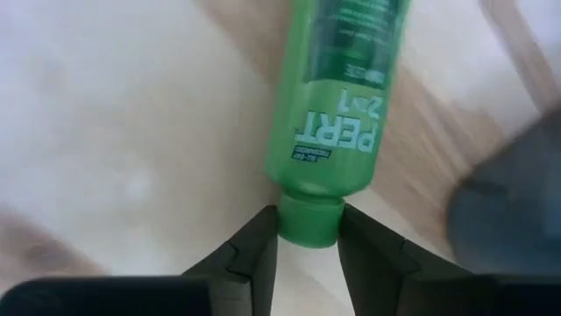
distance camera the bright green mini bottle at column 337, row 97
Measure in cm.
Estimated at 9 cm.
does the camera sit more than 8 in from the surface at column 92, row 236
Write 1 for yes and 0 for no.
0
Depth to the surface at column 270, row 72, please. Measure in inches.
About 4 in.
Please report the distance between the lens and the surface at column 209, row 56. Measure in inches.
Approximately 4 in.
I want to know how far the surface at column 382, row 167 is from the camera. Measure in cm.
13 cm or so.
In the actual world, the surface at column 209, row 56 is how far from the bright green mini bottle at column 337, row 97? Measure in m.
Close to 0.05 m.
